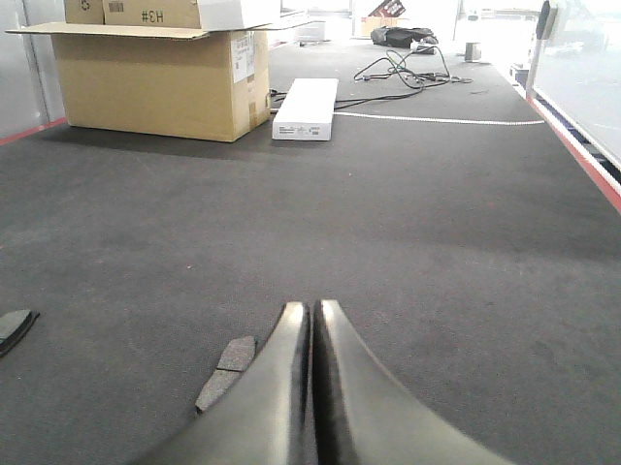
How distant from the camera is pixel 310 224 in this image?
74.1 cm

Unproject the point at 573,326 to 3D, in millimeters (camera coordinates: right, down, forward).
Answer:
(282, 118, 519)

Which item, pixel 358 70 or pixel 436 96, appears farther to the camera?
pixel 358 70

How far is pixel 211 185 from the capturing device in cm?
88.4

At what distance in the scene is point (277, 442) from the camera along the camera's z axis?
2.73 inches

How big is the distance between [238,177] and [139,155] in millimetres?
265

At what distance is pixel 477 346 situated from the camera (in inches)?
19.34

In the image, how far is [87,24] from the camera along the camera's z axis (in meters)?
1.127

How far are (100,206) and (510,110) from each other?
1.163 metres

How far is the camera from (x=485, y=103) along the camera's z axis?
152.5 cm

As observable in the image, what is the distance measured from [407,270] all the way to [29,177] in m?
0.734

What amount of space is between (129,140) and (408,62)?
160.9 cm

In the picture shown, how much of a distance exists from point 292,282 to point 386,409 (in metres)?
0.520

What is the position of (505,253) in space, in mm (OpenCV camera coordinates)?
(267, 50, 663)

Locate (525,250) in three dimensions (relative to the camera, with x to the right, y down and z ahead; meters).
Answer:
(0.297, 0.046, 0.668)

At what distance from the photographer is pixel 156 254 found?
656mm

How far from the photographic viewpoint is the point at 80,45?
3.669 feet

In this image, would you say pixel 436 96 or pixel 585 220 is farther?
pixel 436 96

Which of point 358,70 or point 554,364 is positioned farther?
point 358,70

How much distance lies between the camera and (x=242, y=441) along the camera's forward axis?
7.0 cm

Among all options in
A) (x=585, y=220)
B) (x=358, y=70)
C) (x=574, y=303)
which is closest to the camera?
(x=574, y=303)

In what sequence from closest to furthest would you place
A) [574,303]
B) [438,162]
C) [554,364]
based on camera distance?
1. [554,364]
2. [574,303]
3. [438,162]

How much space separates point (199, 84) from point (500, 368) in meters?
0.871
